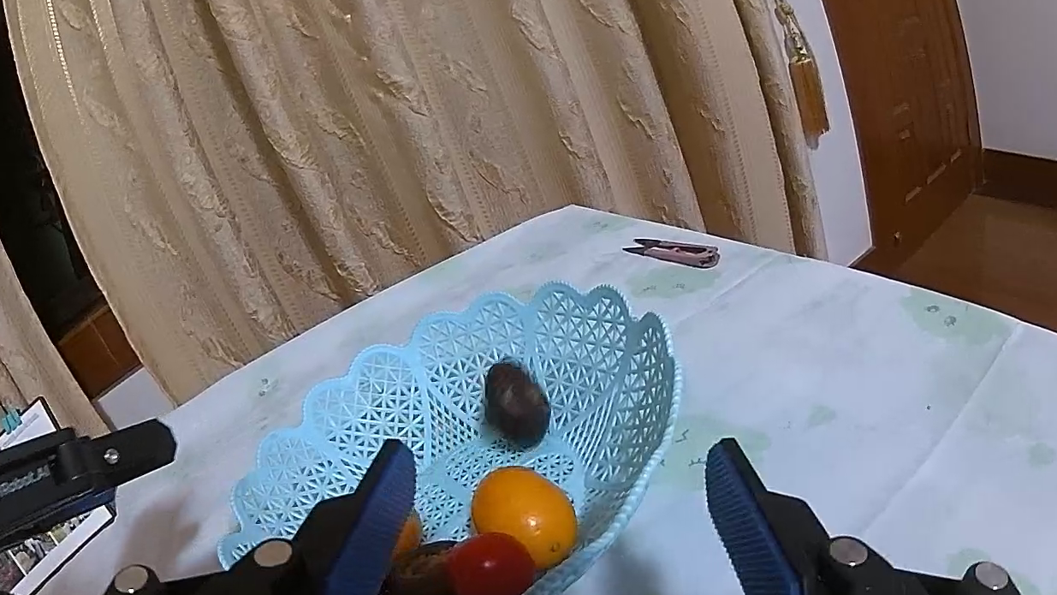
Would it be incorrect to say the red tomato located at (492, 567) sits farther from the lens than the dark fruit located at (516, 404)?
A: no
B: yes
B: yes
If the picture were flipped upside down, would the red tomato located at (492, 567) be below the dark fruit located at (516, 404)?
A: yes
B: no
B: no
